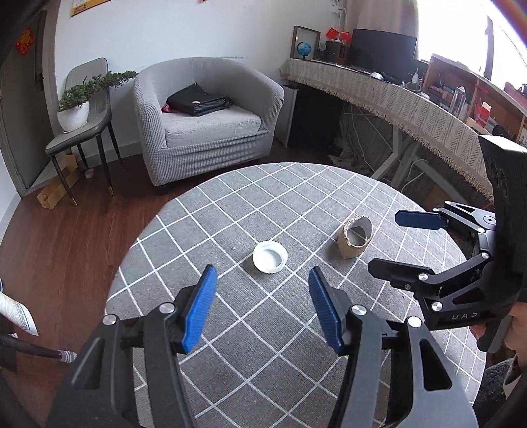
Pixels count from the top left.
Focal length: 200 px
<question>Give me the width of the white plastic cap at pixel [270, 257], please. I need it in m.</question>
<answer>0.032 meters</answer>
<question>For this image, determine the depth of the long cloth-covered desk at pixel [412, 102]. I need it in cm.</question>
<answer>55.4 centimeters</answer>
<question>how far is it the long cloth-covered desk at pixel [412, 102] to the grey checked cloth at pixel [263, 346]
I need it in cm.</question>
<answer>94.0 centimeters</answer>
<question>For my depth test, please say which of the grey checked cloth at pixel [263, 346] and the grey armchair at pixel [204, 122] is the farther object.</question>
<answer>the grey armchair</answer>
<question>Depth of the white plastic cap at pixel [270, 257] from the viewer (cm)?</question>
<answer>18.9 centimeters</answer>
